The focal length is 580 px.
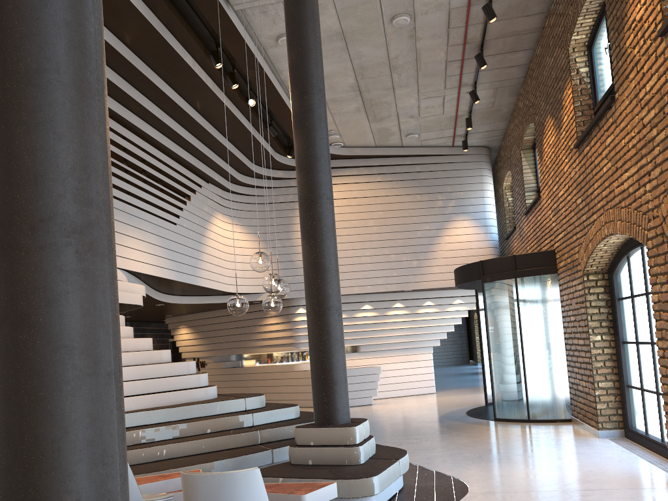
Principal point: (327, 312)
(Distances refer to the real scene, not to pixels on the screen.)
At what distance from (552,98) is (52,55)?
857 centimetres

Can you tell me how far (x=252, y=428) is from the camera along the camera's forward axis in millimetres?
7159

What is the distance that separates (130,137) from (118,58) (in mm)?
1648

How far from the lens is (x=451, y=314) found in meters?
15.3

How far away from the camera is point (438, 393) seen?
15563mm

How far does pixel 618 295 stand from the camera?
7.55 m

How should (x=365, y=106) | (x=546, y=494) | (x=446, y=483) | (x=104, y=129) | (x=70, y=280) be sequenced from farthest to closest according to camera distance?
(x=365, y=106) → (x=446, y=483) → (x=546, y=494) → (x=104, y=129) → (x=70, y=280)

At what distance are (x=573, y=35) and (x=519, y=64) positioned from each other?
2.79 meters

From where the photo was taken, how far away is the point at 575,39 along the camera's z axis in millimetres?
7451

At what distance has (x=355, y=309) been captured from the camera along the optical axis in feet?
47.5

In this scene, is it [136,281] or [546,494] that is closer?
[546,494]

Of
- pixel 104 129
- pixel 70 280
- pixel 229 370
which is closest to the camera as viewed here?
pixel 70 280

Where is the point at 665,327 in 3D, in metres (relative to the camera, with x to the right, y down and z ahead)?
(3.20, 0.14, 5.46)

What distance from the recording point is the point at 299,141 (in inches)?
236

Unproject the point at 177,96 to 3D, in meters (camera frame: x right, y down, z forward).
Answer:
(-2.42, -3.50, 9.32)

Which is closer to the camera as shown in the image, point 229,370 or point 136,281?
point 136,281

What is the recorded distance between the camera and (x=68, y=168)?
1.56 m

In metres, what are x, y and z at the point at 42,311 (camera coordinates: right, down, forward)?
(-0.74, 0.00, 1.50)

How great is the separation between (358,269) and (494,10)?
265 inches

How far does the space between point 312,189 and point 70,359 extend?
15.2 ft

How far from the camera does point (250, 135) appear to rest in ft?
37.4

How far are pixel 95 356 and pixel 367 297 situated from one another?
12.9 m

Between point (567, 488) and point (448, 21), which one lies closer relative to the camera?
point (567, 488)
